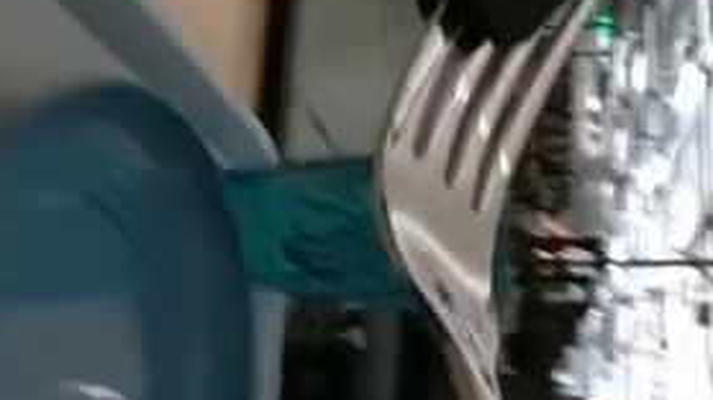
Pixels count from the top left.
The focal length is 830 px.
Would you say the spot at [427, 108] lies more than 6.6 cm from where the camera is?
yes
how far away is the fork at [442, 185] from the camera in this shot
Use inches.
4.0 in or so.
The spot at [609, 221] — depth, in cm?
Roughly 398.2 cm from the viewpoint.
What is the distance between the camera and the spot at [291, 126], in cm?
Depth: 55.7 cm.
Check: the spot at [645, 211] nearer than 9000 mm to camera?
yes
